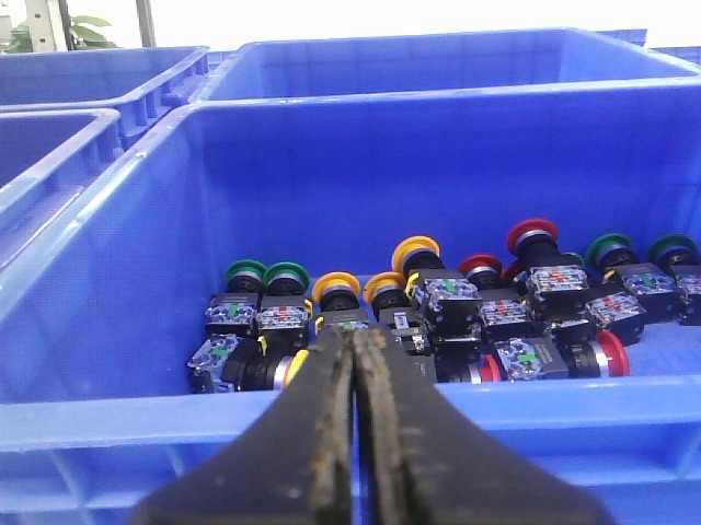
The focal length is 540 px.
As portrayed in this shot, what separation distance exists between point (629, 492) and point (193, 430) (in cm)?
12.1

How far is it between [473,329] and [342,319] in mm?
91

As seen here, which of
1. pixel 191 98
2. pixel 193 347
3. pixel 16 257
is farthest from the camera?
pixel 191 98

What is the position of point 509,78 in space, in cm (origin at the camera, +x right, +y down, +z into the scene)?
(21.1, -21.4, 72.0)

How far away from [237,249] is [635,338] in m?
0.312

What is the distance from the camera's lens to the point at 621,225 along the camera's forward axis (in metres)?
0.455

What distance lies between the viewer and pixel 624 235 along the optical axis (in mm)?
451

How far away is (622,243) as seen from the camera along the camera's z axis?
1.476ft

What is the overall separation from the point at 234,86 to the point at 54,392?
40.8 centimetres

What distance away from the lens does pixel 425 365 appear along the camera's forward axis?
34.4 centimetres

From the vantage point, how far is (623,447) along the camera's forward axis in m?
0.150

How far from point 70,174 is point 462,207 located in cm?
28.7

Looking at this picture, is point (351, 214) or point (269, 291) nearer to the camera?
point (269, 291)

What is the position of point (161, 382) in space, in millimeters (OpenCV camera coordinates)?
(-108, 82, 308)

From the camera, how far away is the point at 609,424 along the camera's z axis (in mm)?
134

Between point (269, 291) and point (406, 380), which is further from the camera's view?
point (269, 291)

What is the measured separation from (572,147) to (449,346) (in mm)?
191

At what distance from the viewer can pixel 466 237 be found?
0.457m

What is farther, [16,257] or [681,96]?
[681,96]

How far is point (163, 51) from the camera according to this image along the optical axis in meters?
0.678

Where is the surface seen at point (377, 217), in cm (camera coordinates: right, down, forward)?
(2.2, -1.8, 44.6)

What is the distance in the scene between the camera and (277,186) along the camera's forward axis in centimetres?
43.1

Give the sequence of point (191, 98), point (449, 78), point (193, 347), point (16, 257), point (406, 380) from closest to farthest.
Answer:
1. point (406, 380)
2. point (16, 257)
3. point (193, 347)
4. point (191, 98)
5. point (449, 78)
